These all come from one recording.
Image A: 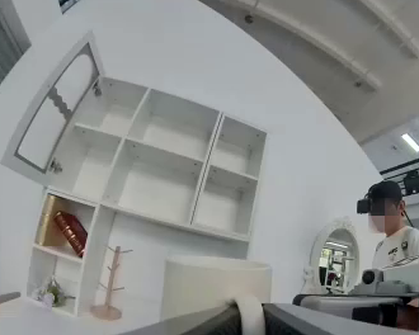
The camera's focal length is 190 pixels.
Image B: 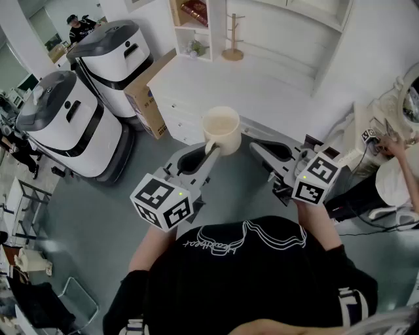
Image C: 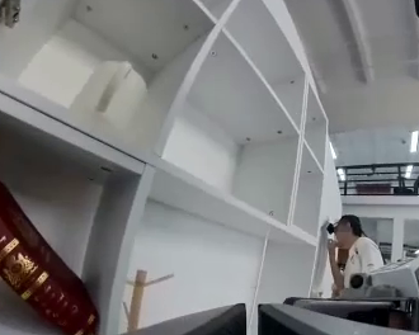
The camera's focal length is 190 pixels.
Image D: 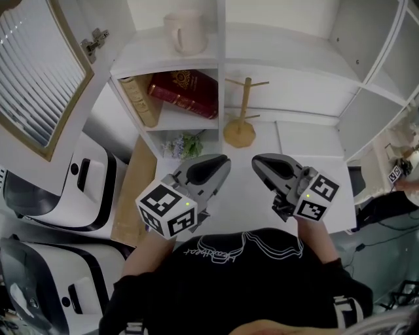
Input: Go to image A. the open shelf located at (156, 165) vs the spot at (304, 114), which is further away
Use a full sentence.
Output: In terms of distance to the camera, between the open shelf located at (156, 165) and the spot at (304, 114) the larger belongs to the spot at (304, 114).
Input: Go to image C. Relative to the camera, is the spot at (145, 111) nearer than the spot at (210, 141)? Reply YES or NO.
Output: YES
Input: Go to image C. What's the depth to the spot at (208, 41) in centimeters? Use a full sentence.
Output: The spot at (208, 41) has a depth from the camera of 34.4 cm.
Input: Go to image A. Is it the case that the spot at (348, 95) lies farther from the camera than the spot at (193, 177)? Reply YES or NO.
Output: YES
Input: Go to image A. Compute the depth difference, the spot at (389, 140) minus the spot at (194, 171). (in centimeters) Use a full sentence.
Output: The front-to-back separation from the spot at (194, 171) back to the spot at (389, 140) is 276.1 cm.
